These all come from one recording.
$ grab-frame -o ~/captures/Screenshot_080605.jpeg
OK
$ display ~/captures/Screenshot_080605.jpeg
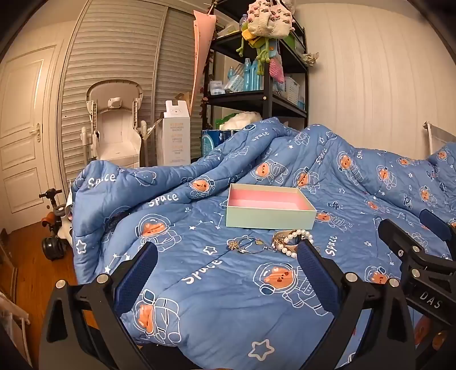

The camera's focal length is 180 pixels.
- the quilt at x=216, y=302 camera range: 7.1 inches.
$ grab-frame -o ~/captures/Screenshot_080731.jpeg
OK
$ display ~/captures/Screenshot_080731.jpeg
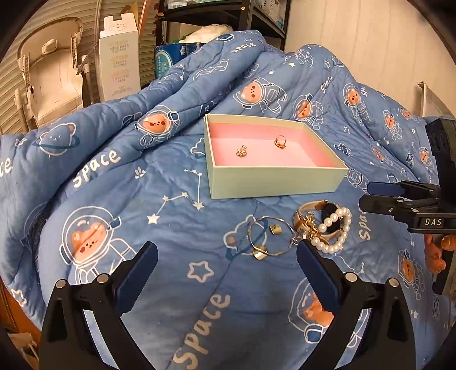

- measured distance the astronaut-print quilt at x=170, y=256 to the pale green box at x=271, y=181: 5.4 inches.
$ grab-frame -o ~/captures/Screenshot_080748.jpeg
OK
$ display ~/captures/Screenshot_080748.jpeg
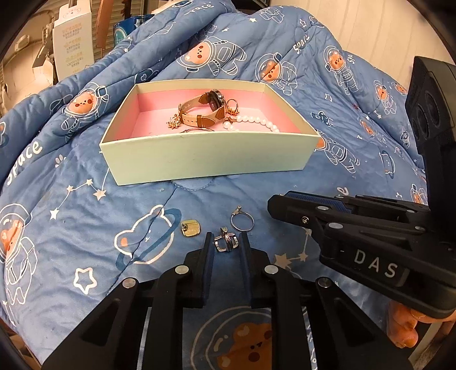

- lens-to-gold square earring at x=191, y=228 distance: 5.0 inches.
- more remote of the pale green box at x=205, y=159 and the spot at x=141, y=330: The pale green box at x=205, y=159.
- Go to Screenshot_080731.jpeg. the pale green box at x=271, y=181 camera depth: 8.1 inches.
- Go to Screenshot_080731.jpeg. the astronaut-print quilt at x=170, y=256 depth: 5.7 inches.
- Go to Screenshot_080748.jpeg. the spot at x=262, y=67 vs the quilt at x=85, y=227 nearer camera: The quilt at x=85, y=227.
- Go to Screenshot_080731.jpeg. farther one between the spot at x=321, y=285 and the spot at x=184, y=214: The spot at x=184, y=214.
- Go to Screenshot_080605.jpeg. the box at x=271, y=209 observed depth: 13.7 inches.
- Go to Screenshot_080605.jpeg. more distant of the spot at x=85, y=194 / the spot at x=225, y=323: The spot at x=85, y=194.
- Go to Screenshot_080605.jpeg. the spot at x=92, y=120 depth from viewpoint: 35.4 inches.
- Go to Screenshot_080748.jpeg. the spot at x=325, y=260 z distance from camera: 2.6 inches.
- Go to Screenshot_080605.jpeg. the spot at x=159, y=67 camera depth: 49.8 inches.
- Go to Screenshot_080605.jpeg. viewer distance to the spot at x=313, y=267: 3.2 inches.
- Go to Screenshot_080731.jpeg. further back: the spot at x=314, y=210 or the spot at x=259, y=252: The spot at x=314, y=210.
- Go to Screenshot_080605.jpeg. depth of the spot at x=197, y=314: 6.3 inches.
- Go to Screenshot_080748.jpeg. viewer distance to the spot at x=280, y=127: 8.7 inches.
